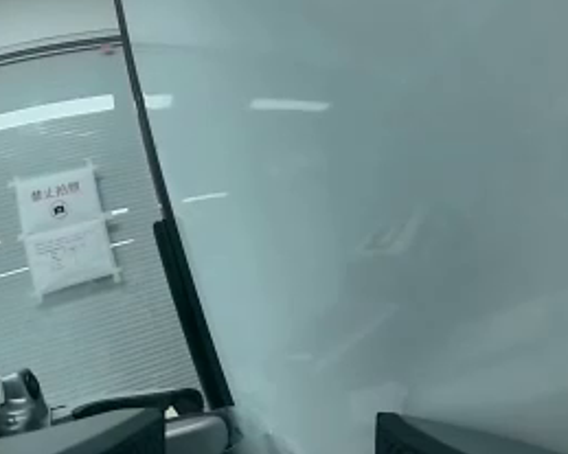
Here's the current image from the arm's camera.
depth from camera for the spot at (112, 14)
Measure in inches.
54.0
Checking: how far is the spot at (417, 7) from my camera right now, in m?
0.068
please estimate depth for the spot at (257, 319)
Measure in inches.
7.0
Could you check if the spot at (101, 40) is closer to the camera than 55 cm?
no
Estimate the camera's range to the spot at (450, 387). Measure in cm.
8.1
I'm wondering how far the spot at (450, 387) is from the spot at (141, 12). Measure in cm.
32.8
